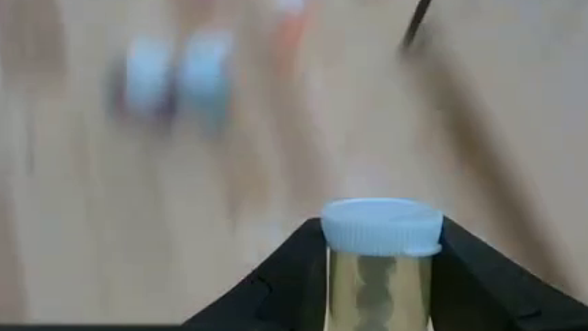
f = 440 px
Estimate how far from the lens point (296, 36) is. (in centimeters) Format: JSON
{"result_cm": 39.7}
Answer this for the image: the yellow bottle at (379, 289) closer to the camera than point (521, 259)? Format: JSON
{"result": true}
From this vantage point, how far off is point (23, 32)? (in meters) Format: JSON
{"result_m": 0.372}
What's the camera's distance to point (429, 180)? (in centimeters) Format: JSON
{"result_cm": 34.8}
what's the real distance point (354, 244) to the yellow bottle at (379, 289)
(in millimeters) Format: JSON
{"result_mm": 10}
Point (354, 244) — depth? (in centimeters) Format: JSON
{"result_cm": 8.9}
